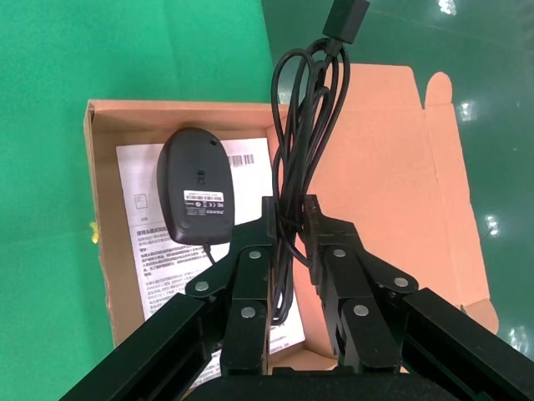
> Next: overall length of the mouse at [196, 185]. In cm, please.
9.5 cm
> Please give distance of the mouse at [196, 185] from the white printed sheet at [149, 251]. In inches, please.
2.6 in
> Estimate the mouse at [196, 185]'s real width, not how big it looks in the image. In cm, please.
5.9 cm
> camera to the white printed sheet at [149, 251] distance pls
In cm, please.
29.2 cm
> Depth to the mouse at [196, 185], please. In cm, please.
28.1 cm
